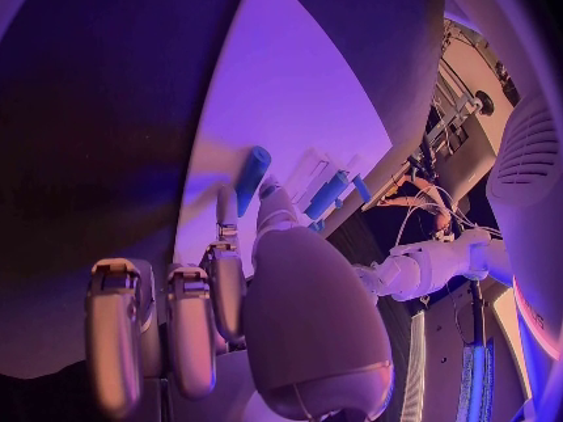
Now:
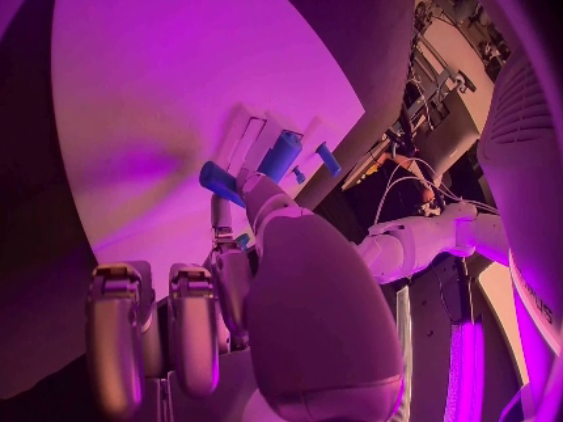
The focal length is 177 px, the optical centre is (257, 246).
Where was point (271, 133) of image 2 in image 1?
[330, 172]
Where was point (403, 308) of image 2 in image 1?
[418, 330]
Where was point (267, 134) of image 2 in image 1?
[327, 172]
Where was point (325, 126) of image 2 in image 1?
[362, 161]
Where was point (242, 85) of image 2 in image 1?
[316, 136]
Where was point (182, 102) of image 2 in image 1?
[278, 145]
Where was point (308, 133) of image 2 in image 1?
[350, 168]
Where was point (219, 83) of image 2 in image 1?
[303, 134]
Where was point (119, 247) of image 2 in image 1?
[194, 250]
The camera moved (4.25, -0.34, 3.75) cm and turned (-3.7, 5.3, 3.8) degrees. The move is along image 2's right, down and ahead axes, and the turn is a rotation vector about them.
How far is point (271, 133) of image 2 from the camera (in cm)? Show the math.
Match in image 1: (330, 172)
Lens distortion: too large to triangulate
Estimated depth ≈ 13.0 cm
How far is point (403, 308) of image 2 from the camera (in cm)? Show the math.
Match in image 1: (418, 330)
Lens distortion: too large to triangulate
Estimated depth ≈ 244.6 cm
